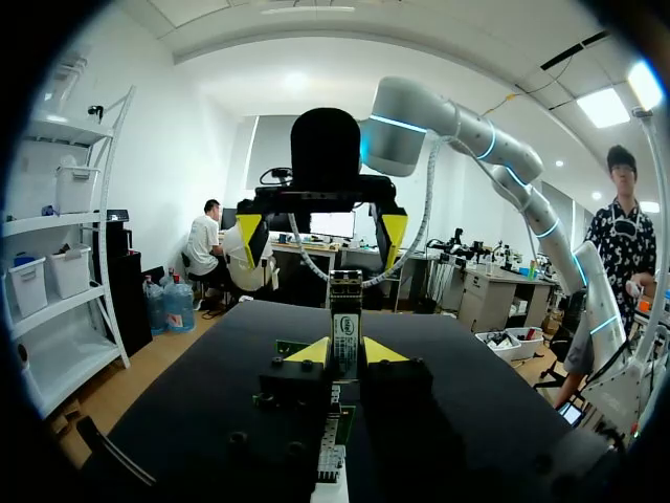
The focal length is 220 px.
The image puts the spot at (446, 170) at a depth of 281 cm.
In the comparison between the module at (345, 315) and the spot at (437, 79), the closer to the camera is the module at (345, 315).
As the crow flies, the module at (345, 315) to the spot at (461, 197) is 334 cm.
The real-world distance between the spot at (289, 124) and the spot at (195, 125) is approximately 139 cm.
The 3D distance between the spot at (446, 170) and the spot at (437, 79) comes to 149 cm.
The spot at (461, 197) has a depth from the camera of 284 cm.
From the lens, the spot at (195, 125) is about 184 cm away.
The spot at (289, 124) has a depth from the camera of 275 cm.
